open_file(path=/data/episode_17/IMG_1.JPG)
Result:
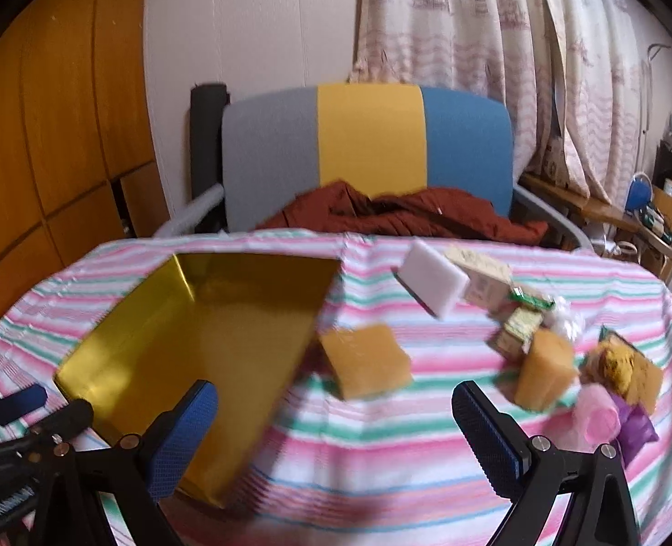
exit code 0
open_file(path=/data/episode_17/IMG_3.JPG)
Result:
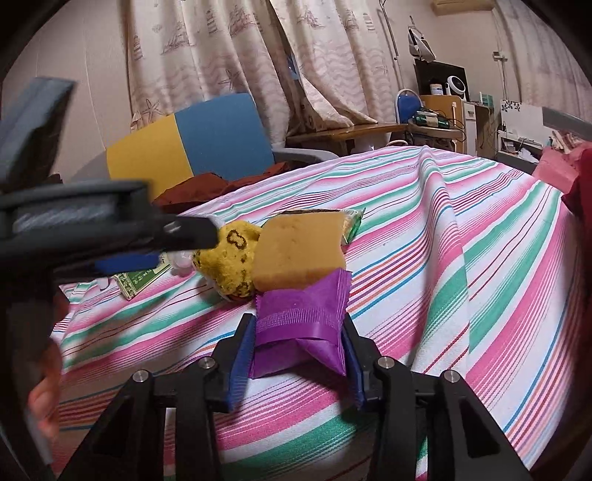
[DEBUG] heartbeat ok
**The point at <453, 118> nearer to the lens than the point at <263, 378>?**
no

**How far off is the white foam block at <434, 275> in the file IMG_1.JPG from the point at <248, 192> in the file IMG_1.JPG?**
Close to 84.6 centimeters.

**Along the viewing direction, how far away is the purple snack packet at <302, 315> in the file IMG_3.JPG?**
It's roughly 9.7 centimeters from the lens.

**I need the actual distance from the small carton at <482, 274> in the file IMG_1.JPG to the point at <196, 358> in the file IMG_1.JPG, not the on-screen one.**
My estimate is 34.1 centimeters.

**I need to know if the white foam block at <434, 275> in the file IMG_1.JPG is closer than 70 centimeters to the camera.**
yes

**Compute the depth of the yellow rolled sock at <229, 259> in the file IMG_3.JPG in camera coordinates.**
Around 14.7 centimeters.

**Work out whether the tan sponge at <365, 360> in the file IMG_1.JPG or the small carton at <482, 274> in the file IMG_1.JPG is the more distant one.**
It's the small carton.

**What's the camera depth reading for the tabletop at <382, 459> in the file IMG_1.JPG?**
Maybe 17.3 centimeters.

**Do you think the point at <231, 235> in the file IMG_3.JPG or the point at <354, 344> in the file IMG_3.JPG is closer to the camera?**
the point at <354, 344> in the file IMG_3.JPG

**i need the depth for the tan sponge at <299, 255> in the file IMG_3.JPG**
14.1 centimeters from the camera.

